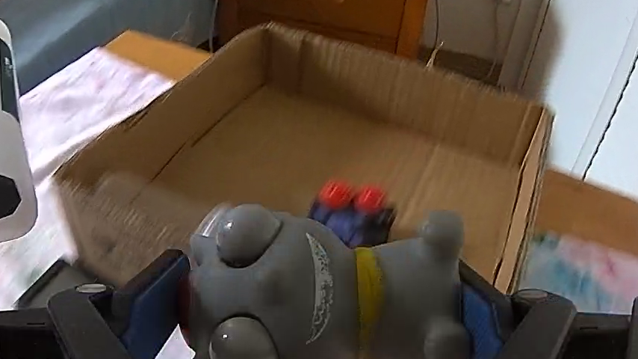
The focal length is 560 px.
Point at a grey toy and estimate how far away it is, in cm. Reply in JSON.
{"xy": [311, 304], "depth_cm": 10.8}
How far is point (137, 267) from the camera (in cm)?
29.7
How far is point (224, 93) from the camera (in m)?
0.448
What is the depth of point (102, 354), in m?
0.071
